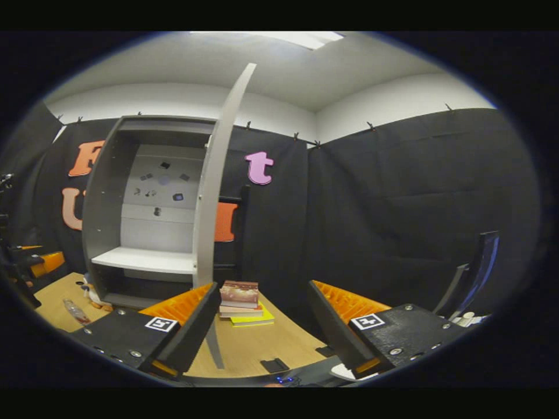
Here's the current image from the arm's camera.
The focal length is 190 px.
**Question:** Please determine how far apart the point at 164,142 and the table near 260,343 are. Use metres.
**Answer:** 0.985 m

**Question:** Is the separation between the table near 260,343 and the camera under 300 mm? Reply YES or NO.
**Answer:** NO

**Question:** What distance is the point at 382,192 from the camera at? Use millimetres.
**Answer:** 867 mm

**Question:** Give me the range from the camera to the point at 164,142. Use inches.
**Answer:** 27.0 in

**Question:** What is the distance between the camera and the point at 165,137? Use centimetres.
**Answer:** 59.9 cm

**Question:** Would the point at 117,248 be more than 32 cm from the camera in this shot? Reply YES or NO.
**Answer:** YES

